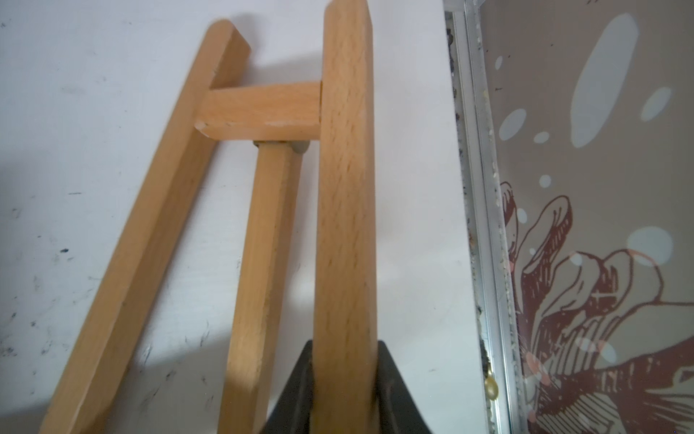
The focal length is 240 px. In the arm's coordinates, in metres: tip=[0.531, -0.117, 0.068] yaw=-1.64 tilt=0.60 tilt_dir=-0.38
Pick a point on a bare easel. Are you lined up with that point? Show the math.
Bare easel: at (280, 115)
Where the gripper would land if it went straight down: (346, 353)
Offset right in the image ≈ -0.027 m
Offset up in the image ≈ 0.088 m
Image right, in the arm's axes = (cos(yaw), sin(yaw)) = (cos(-1.64), sin(-1.64)) = (-0.069, -0.998)
Image up, in the arm's axes = (-sin(yaw), cos(yaw)) = (0.998, -0.069)
Move = offset right · image right + offset up · image up = -0.027 · (-0.069, -0.998) + 0.088 · (0.998, -0.069) = (0.090, 0.021) m
Goal = tip + move = (0.531, -0.117) + (0.090, 0.021) = (0.621, -0.096) m
Distance to move = √(0.090² + 0.021²) = 0.092 m
Lined up (within 0.02 m)? 0.092 ≥ 0.02, so no
